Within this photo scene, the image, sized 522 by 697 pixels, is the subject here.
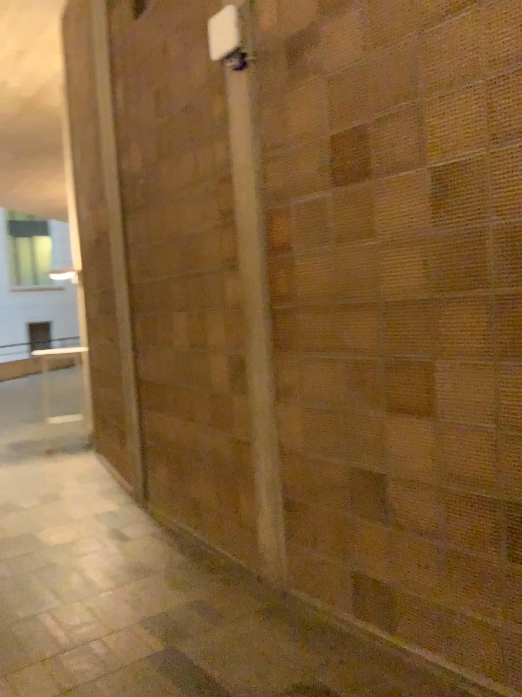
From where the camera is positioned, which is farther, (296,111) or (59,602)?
(59,602)

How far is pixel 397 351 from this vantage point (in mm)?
2455

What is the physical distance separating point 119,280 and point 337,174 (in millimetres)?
2627

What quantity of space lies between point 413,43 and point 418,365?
1.25 m

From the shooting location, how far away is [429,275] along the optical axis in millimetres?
2307

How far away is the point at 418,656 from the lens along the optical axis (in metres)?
2.49

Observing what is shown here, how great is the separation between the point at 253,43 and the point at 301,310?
4.47 ft

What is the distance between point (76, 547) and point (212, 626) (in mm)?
1506

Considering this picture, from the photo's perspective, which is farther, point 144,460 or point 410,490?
point 144,460

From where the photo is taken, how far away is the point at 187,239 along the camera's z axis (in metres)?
3.69

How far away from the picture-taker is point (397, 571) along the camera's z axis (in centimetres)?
256

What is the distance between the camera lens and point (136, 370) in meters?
4.67

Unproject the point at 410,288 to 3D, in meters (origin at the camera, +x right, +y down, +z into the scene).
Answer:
(0.60, -0.23, 2.38)

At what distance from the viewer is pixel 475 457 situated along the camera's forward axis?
2.23 metres

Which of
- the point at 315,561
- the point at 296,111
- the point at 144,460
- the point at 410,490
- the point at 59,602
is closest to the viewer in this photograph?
the point at 410,490

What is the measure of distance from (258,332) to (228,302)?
358 mm

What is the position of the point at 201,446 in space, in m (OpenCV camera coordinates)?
(-0.39, 0.65, 3.79)

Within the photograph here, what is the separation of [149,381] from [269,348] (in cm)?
167

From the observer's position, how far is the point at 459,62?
2.12m

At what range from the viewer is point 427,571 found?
2.44m

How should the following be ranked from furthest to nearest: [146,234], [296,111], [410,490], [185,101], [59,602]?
[146,234] → [185,101] → [59,602] → [296,111] → [410,490]

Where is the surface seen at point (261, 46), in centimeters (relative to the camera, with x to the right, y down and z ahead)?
(-1, -148, 290)

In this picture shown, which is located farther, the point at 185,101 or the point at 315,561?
the point at 185,101
